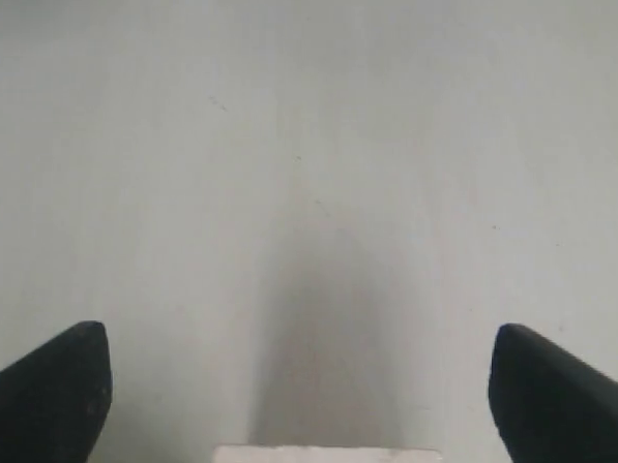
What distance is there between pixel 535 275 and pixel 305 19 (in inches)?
10.40

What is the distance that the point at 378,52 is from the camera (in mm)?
388

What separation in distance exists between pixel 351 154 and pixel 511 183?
4.00 inches

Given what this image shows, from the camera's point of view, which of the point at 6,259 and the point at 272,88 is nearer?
the point at 6,259

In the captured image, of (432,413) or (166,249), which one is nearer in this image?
(432,413)

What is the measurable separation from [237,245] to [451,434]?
152mm

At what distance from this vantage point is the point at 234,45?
1.298 ft

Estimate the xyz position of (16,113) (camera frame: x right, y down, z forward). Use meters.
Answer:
(-0.211, -0.085, 0.365)

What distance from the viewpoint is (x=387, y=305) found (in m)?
0.28

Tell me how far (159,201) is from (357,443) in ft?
0.60

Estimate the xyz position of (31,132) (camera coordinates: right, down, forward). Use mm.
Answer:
(-194, -69, 355)

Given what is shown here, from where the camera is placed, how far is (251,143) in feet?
1.13

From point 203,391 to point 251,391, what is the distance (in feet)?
0.08

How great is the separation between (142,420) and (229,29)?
298 millimetres

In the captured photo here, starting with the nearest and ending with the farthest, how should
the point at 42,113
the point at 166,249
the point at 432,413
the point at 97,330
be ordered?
the point at 97,330, the point at 432,413, the point at 166,249, the point at 42,113

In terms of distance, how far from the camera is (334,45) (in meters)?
0.39

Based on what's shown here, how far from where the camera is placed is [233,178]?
0.33 metres

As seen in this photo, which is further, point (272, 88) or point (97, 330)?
point (272, 88)

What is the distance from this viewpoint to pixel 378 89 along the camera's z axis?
36.7 centimetres

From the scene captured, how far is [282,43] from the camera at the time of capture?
39.6 cm

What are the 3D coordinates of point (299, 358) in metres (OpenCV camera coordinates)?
(-0.005, 0.066, 0.267)

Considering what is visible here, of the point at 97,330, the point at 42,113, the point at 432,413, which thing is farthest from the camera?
the point at 42,113

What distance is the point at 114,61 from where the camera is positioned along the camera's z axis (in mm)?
390
